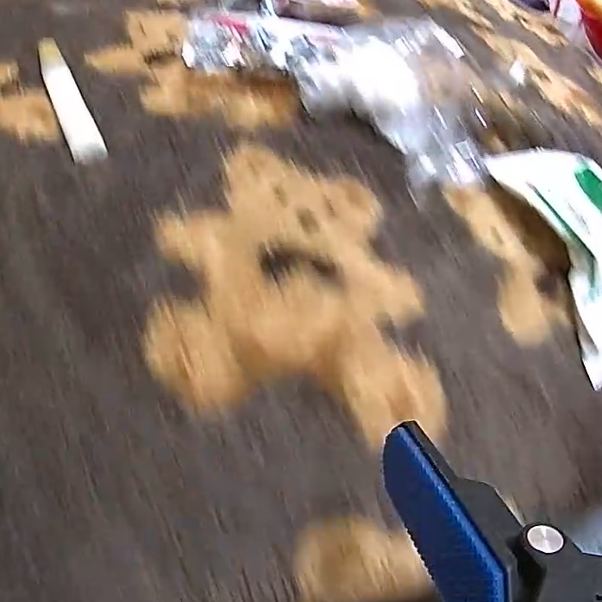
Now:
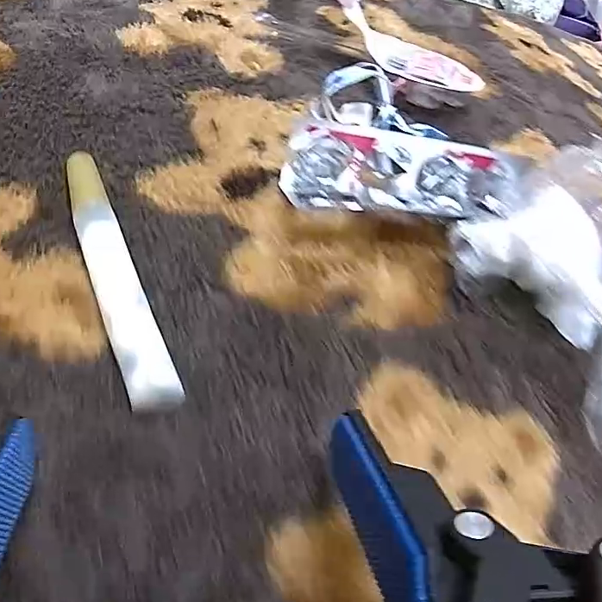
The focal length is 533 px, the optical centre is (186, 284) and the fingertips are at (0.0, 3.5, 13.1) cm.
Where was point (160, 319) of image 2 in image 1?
[96, 122]
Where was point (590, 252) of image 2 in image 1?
[407, 86]
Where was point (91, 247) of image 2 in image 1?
[53, 88]
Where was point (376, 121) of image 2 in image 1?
[256, 18]
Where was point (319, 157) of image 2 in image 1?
[210, 38]
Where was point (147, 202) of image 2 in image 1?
[91, 67]
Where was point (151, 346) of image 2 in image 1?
[88, 127]
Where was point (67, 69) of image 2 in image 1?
[39, 0]
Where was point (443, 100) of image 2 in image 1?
[321, 14]
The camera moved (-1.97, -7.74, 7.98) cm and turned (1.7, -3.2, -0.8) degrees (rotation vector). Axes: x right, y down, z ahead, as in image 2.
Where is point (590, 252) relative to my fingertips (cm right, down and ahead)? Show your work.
In image 1: (407, 86)
Lens distortion: too large to triangulate
Depth ≈ 14.2 cm
Right of the camera ≈ 13.7 cm
Down from the camera ≈ -1.1 cm
Offset = (right, down, depth) - fingertips = (13.7, -1.1, 14.2) - (0.0, 3.5, 13.1) = (13.7, -4.6, 1.1) cm
Is that point where the fingertips would close? no
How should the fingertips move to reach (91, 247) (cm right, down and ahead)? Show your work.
In image 1: (53, 88)
Lens distortion: too large to triangulate
Depth ≈ 16.1 cm
Right of the camera = (x - centre x) × depth / focal length = (91 - 186) × 16.1 / 533 = -2.9 cm
Down from the camera = (y - centre y) × depth / focal length = (247 - 284) × 16.1 / 533 = -1.1 cm
Offset = (right, down, depth) - fingertips = (-2.9, -1.1, 16.1) - (0.0, 3.5, 13.1) = (-2.9, -4.6, 3.0) cm
Is that point where the fingertips would close? no
